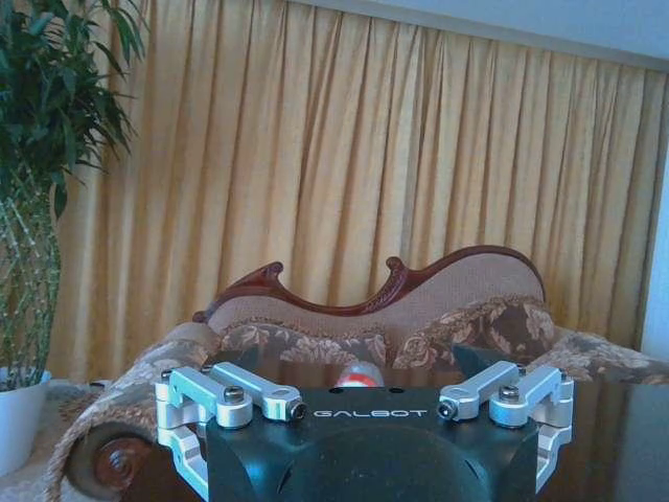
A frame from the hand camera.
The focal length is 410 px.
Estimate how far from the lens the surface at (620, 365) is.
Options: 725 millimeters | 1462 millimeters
1462 millimeters
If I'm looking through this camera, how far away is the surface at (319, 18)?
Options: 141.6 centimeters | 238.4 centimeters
238.4 centimeters
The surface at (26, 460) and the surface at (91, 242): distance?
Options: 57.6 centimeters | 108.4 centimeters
108.4 centimeters
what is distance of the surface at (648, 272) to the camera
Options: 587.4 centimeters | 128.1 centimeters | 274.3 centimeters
274.3 centimeters
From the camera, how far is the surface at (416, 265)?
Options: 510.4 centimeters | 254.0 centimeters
254.0 centimeters
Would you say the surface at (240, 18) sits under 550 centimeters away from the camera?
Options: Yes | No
Yes
